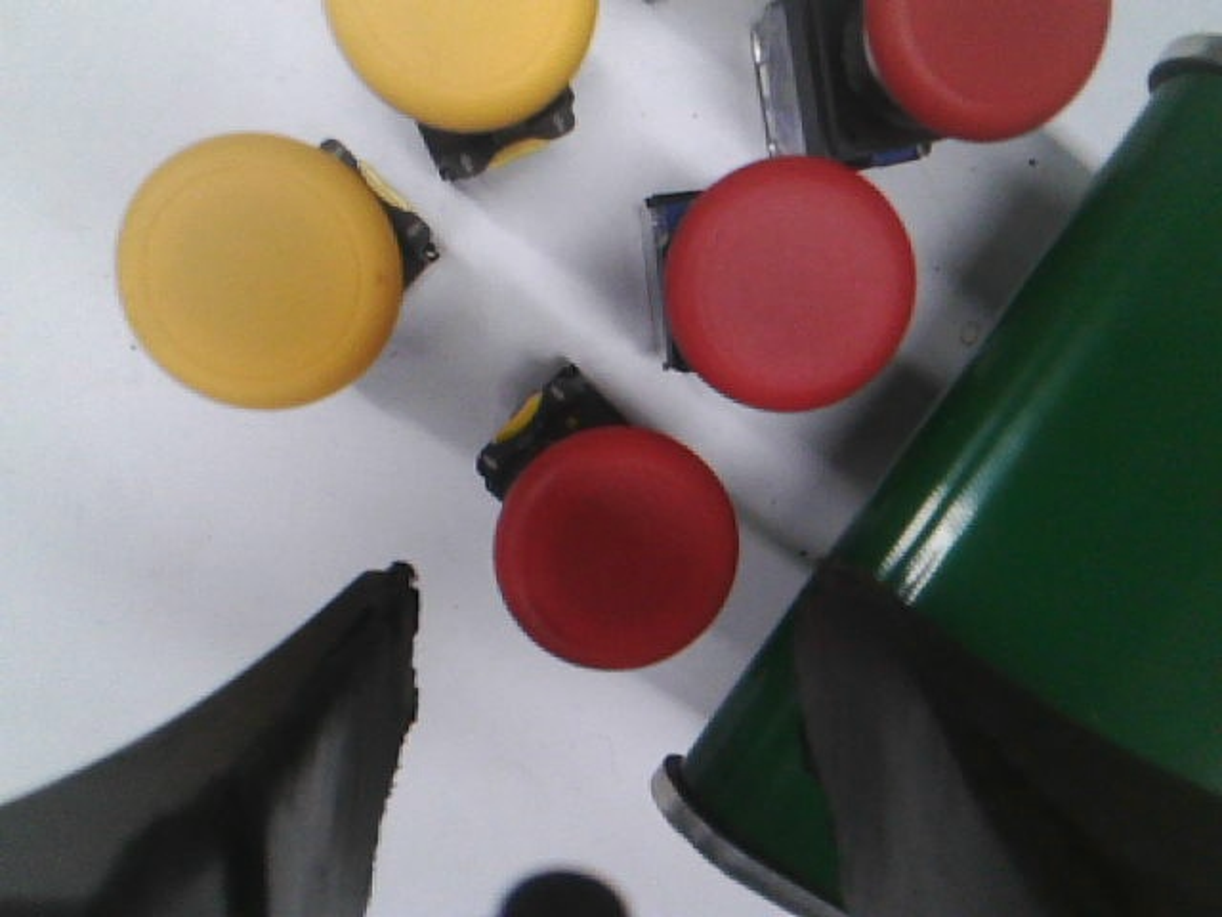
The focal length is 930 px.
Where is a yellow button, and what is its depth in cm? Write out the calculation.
Location: (260, 268)
Edge pixels: (119, 270), (401, 270)
Apparent size = 401 - 119 = 282 px
Actual size ≈ 3.8 cm
Depth = focal length · actual size / apparent size = 930 · 3.8 / 282 = 12.5 cm
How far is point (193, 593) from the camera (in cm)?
21.3
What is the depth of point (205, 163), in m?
0.13
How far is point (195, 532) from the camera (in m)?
0.21
